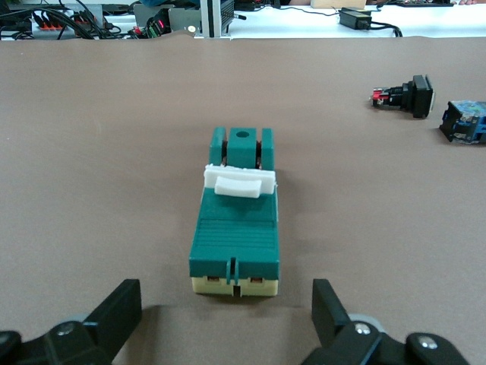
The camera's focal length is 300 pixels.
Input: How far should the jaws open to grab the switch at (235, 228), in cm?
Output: I'd estimate 4.3 cm.
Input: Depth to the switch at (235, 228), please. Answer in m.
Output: It's 0.152 m away.
